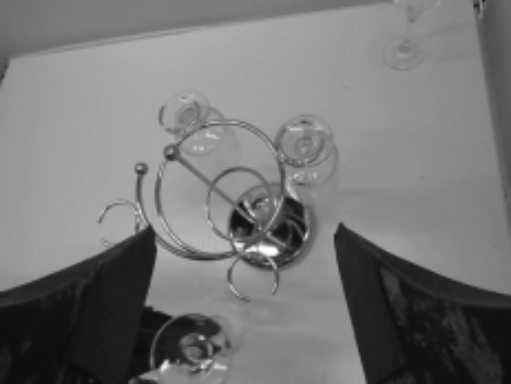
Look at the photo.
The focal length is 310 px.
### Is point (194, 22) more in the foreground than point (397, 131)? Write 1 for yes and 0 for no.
0

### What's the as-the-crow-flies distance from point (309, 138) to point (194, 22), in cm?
55.4 cm.

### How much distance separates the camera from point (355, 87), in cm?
56.6 cm.

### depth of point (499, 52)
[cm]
52.0 cm.

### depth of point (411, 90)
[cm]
53.8 cm.

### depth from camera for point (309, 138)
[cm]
30.7 cm.

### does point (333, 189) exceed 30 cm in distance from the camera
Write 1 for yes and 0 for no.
1

